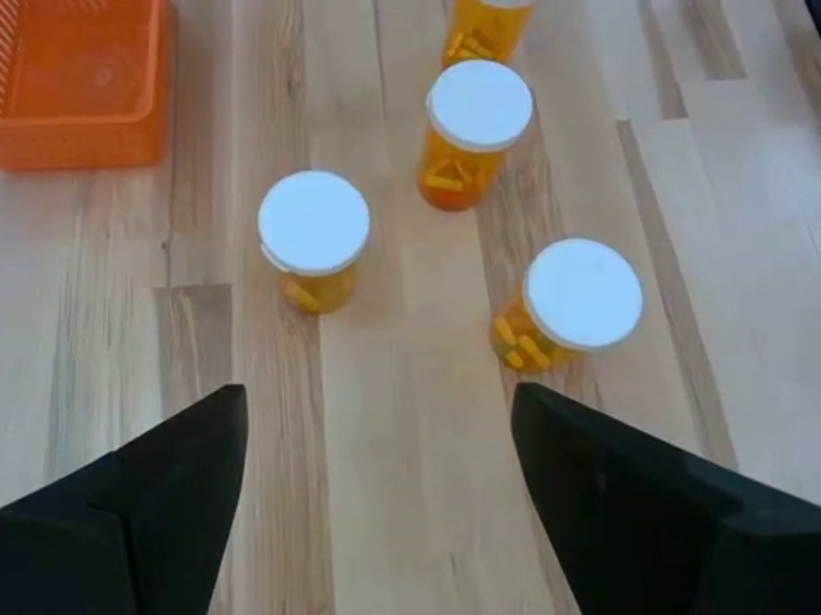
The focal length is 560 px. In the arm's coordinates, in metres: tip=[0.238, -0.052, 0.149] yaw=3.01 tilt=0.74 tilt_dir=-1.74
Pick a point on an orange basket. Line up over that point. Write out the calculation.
Orange basket: at (41, 77)
Spot straight below the gripper: (348, 483)
Offset right in the image ≈ -0.176 m
Offset up in the image ≈ 0.224 m
Image right, in the arm's axes = (cos(yaw), sin(yaw)) = (cos(3.01), sin(3.01)) = (-0.991, 0.131)
Image up, in the arm's axes = (-sin(yaw), cos(yaw)) = (-0.131, -0.991)
Move = offset right × image right + offset up × image up = -0.176 × (-0.991, 0.131) + 0.224 × (-0.131, -0.991) = (0.145, -0.245) m
New position = tip + move = (0.238, -0.052) + (0.145, -0.245) = (0.383, -0.297) m
Distance to move = √(0.145² + (-0.245)²) = 0.285 m
Already lined up (within 0.02 m)? 0.285 ≥ 0.02, so no
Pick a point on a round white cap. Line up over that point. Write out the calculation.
Round white cap: at (584, 292)
Spot straight below the gripper: (348, 483)
Offset right in the image ≈ 0.089 m
Offset up in the image ≈ 0.064 m
Image right, in the arm's axes = (cos(yaw), sin(yaw)) = (cos(3.01), sin(3.01)) = (-0.991, 0.131)
Image up, in the arm's axes = (-sin(yaw), cos(yaw)) = (-0.131, -0.991)
Move = offset right × image right + offset up × image up = 0.089 × (-0.991, 0.131) + 0.064 × (-0.131, -0.991) = (-0.097, -0.052) m
New position = tip + move = (0.238, -0.052) + (-0.097, -0.052) = (0.141, -0.104) m
Distance to move = √((-0.097)² + (-0.052)²) = 0.110 m
Already lined up (within 0.02 m)? 0.110 ≥ 0.02, so no
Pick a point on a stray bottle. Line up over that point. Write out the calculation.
Stray bottle: at (478, 99)
Spot straight below the gripper: (348, 483)
Offset right in the image ≈ 0.055 m
Offset up in the image ≈ 0.154 m
Image right, in the arm's axes = (cos(yaw), sin(yaw)) = (cos(3.01), sin(3.01)) = (-0.991, 0.131)
Image up, in the arm's axes = (-sin(yaw), cos(yaw)) = (-0.131, -0.991)
Move = offset right × image right + offset up × image up = 0.055 × (-0.991, 0.131) + 0.154 × (-0.131, -0.991) = (-0.075, -0.145) m
New position = tip + move = (0.238, -0.052) + (-0.075, -0.145) = (0.163, -0.197) m
Distance to move = √((-0.075)² + (-0.145)²) = 0.163 m
Already lined up (within 0.02 m)? 0.163 ≥ 0.02, so no
